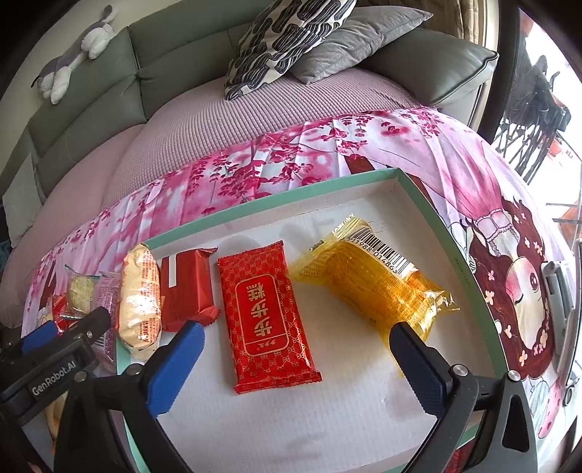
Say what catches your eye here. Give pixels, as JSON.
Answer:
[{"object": "plush toy", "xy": [73, 62]}, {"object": "grey-green sofa", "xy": [175, 62]}]

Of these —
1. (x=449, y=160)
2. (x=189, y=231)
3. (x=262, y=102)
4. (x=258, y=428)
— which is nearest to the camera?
(x=258, y=428)

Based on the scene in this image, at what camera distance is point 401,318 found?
4.66 inches

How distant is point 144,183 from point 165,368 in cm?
37.1

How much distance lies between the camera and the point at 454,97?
300 mm

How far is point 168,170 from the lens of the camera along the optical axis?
1.027 ft

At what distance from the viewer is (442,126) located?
0.26 metres

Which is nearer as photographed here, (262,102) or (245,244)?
(245,244)

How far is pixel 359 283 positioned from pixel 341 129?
24.8 cm

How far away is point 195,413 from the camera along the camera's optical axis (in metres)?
0.13

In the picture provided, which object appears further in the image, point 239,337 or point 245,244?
point 245,244

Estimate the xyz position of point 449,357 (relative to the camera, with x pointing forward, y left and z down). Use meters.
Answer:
(0.127, -0.116, 0.076)

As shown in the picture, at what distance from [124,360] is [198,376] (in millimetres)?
75

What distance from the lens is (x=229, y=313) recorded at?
16.1 cm

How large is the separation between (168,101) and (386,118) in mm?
785

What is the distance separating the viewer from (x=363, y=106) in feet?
1.05

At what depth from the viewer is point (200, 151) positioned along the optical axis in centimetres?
31.7

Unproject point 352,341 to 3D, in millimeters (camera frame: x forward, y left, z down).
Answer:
(148, -41, 61)
